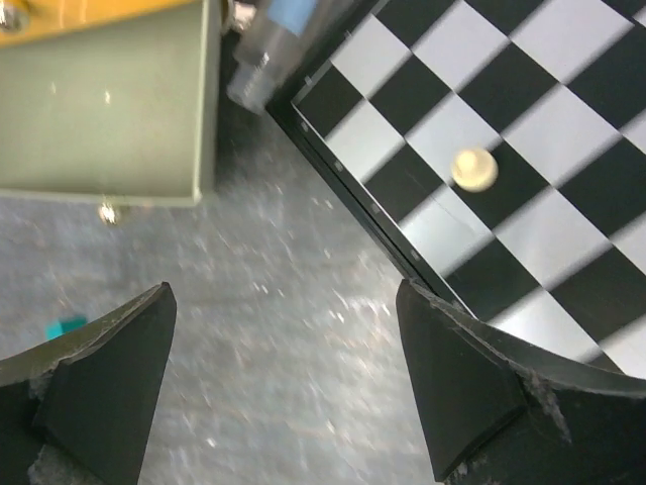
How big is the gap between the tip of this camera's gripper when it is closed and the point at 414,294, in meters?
0.043

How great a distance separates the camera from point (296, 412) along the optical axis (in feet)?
0.995

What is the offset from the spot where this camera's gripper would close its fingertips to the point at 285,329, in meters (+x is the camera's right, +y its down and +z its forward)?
(-0.014, 0.044, 0.158)

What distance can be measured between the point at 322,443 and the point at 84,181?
0.890ft

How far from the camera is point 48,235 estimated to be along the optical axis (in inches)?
16.47

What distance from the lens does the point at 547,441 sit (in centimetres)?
6.5

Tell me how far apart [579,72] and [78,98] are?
349 mm

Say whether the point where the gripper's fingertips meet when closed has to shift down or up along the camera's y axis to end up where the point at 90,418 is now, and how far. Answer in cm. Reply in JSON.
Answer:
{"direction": "down", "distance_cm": 1.8}

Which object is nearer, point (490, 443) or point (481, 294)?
point (490, 443)

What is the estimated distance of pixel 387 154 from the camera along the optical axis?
25.6cm

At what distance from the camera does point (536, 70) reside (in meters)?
0.225

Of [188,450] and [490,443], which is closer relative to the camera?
[490,443]

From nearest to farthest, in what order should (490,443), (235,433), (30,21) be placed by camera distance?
1. (490,443)
2. (30,21)
3. (235,433)

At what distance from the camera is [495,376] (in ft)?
0.267

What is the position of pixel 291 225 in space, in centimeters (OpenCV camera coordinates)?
(-2.3, -1.2, 30.5)

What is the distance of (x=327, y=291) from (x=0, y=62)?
0.970 ft

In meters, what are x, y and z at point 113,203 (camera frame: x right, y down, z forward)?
(-0.144, -0.027, 0.289)

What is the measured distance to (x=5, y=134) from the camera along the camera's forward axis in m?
0.314

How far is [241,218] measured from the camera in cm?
32.2

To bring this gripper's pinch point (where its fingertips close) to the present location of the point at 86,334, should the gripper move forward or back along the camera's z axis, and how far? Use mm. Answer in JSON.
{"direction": "back", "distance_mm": 57}

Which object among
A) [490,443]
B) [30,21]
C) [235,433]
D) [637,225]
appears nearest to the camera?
[490,443]

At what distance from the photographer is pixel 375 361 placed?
280 millimetres

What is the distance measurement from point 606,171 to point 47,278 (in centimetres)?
46.4

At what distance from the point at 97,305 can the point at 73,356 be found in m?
0.348

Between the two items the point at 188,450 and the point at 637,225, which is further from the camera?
the point at 188,450

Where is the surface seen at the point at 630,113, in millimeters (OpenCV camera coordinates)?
(140, -59, 210)

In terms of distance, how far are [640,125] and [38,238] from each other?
49.0 centimetres
